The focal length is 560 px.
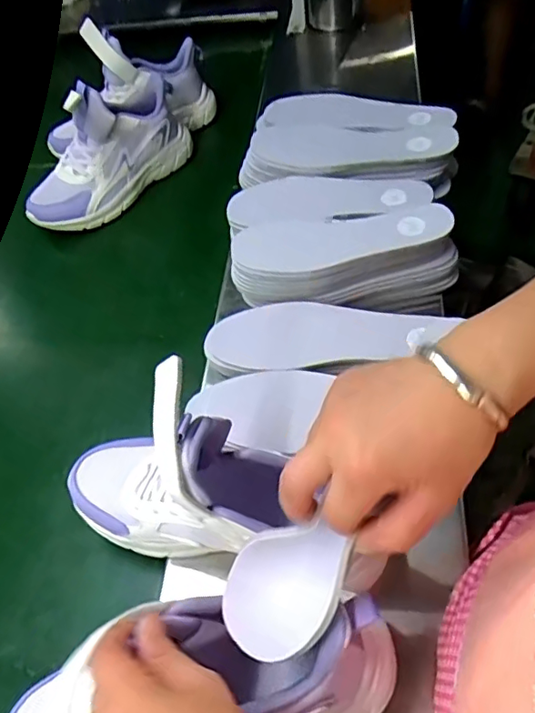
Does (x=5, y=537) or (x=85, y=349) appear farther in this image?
(x=85, y=349)

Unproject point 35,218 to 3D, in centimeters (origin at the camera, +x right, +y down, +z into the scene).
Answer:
(-31.1, -18.4, 74.7)

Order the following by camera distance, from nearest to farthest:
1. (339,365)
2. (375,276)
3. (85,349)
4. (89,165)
(339,365) < (375,276) < (85,349) < (89,165)

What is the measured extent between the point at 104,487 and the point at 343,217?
35.2cm

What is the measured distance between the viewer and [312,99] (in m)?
0.695

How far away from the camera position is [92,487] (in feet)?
1.464

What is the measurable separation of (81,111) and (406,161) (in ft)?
1.351

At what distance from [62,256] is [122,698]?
60.7cm

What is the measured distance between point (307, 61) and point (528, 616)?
103.2cm

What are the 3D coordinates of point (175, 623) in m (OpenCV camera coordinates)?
(-0.053, 0.153, 0.320)

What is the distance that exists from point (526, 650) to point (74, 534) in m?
0.395

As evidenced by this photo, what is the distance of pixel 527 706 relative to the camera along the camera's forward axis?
0.226 metres

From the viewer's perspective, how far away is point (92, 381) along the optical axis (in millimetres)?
616

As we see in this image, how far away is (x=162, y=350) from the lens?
2.044ft

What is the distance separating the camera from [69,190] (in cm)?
74.8

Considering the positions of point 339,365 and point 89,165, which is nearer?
point 339,365

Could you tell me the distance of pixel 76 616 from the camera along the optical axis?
1.536 ft

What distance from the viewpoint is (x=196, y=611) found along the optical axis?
327mm

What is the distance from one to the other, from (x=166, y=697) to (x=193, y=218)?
63.7cm

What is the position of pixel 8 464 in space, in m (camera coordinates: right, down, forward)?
(-0.267, 0.111, 0.576)

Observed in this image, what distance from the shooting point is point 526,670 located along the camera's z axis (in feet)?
0.764

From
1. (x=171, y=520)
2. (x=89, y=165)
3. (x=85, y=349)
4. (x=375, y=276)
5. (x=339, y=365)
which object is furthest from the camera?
(x=89, y=165)

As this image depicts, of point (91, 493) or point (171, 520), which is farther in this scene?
point (91, 493)
